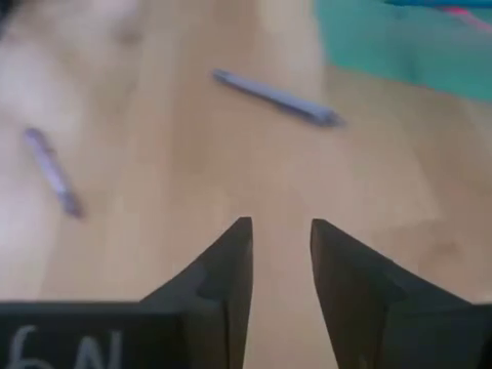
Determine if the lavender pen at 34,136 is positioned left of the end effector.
yes
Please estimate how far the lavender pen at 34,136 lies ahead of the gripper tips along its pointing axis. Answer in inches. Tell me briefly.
The lavender pen at 34,136: 9.2 inches.
